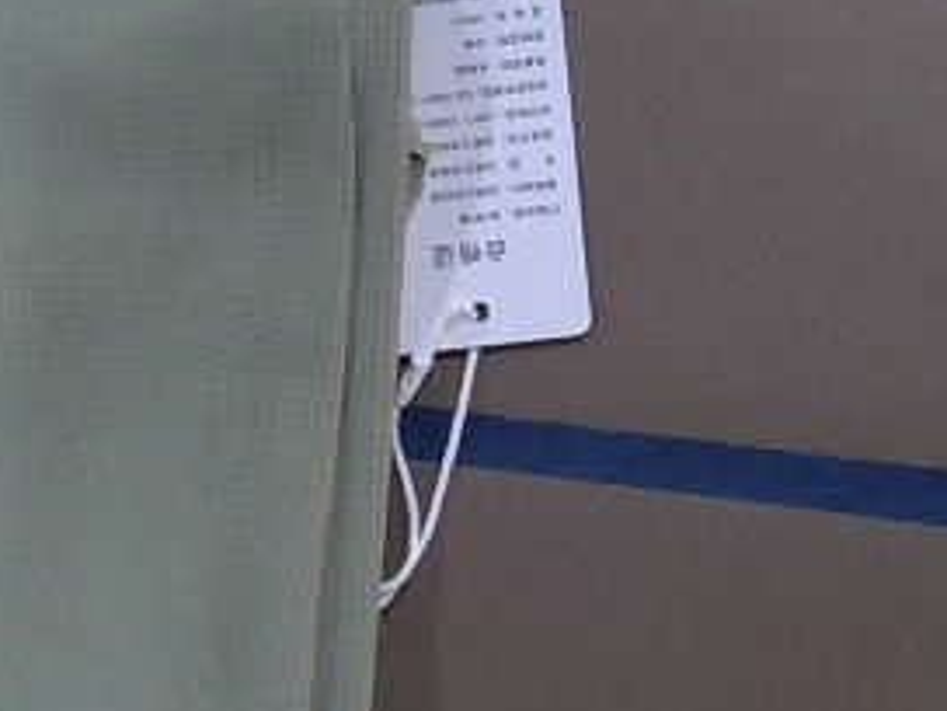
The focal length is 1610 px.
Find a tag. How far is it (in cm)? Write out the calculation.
Position in the image: (499, 242)
Edges: (412, 82), (564, 70)
Size in the image = √((564 - 412)² + (82 - 70)²) = 152 px
Real size ≈ 2.8 cm
Distance from the camera = focal length · real size / size in the image = 1610 · 2.8 / 152 = 29.7 cm
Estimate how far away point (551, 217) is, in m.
0.292
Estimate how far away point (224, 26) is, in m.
0.289
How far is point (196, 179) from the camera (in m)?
0.289
